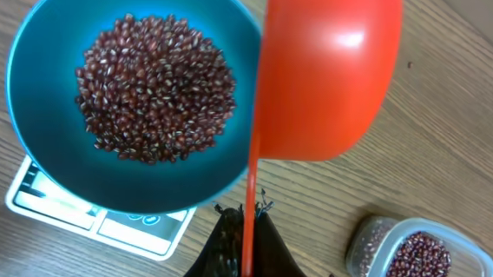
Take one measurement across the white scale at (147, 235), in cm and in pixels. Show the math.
Real size: about 15.2 cm
Opposite edges: (12, 184), (181, 235)
Apparent size = sqrt((181 - 12)^2 + (235 - 184)^2) = 177 px
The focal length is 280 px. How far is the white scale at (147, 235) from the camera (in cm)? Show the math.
Distance = focal length * real size / apparent size = 280 * 15.2 / 177 = 24.0 cm
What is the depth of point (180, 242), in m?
0.29
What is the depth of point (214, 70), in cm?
23.7
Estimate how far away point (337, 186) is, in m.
0.34
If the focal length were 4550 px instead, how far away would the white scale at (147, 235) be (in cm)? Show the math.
Distance = focal length * real size / apparent size = 4550 * 15.2 / 177 = 390.7 cm
